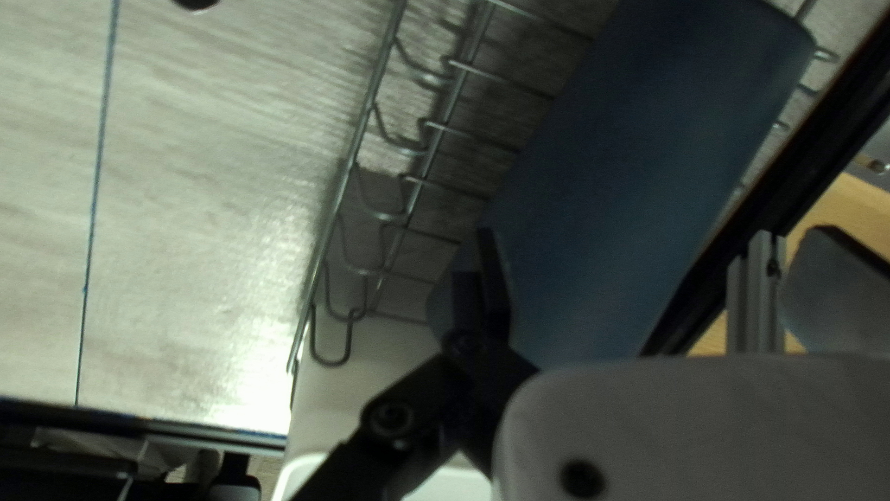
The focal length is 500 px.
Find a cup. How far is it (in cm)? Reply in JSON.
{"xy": [620, 176], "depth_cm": 17.6}
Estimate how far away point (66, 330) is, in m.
0.259
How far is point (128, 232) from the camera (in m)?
0.235
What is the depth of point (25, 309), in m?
0.249
